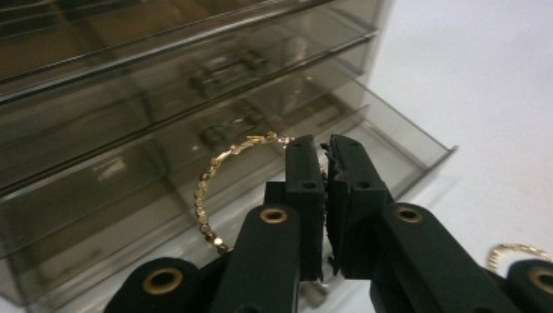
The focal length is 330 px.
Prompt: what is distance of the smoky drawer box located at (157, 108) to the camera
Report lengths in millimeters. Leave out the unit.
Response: 137

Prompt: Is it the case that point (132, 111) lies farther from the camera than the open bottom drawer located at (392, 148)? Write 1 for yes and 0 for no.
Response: 0

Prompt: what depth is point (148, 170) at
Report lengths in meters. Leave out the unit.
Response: 0.154

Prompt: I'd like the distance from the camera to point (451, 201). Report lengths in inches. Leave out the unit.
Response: 8.3

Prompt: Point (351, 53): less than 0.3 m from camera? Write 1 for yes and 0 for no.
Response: 1

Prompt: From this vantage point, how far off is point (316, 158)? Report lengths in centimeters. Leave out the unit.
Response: 9.5

